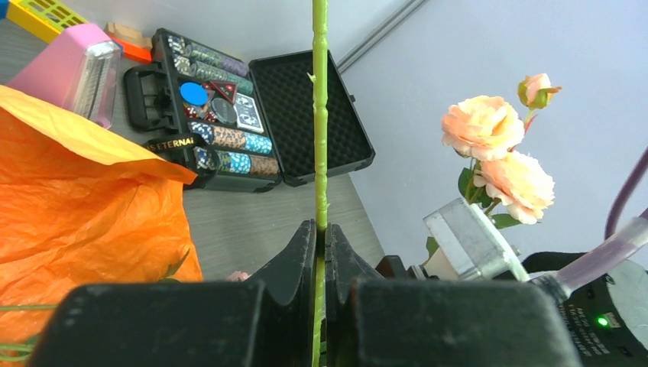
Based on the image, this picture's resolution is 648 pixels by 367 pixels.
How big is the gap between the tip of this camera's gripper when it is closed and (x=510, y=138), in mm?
248

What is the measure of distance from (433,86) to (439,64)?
0.059 m

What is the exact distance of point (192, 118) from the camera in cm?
58.2

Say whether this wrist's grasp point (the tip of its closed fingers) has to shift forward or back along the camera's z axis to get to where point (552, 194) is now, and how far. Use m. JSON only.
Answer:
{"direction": "forward", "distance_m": 0.161}

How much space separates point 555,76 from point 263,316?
910mm

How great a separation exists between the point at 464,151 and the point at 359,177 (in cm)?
70.7

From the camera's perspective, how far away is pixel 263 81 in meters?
0.800

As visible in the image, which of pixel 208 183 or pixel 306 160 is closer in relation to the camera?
pixel 208 183

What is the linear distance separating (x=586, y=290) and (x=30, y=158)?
533 mm

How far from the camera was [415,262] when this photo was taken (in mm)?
932

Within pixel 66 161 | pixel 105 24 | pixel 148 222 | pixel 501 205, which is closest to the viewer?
pixel 501 205

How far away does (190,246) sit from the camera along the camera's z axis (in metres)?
0.519

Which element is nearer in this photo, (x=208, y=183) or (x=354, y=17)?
(x=208, y=183)

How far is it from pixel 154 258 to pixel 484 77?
2.683ft

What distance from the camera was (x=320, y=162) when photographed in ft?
0.400

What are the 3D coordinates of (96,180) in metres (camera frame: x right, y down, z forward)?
(-0.312, -0.005, 0.449)

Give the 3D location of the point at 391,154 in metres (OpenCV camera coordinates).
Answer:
(0.198, -0.086, 0.962)

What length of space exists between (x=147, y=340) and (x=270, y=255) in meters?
0.621

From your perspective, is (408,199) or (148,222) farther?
(408,199)

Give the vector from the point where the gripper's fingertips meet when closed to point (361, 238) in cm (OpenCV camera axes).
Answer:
(10.7, 13.0, 75.0)

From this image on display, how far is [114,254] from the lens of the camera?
0.438 meters

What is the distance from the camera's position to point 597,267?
6.61 inches

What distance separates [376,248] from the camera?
0.925 meters

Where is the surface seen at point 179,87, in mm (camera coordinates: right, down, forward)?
(-262, -176, 597)

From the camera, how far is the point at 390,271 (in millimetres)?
195

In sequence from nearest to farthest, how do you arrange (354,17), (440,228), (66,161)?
(440,228), (66,161), (354,17)

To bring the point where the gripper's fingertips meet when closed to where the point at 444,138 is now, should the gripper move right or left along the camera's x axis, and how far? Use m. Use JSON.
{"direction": "right", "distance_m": 0.127}
